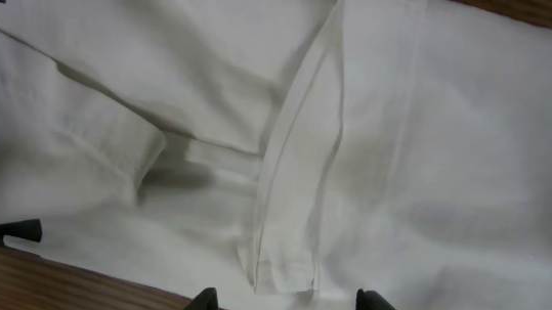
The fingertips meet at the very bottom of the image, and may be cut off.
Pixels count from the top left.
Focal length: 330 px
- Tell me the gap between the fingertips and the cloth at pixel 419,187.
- approximately 8.2 centimeters
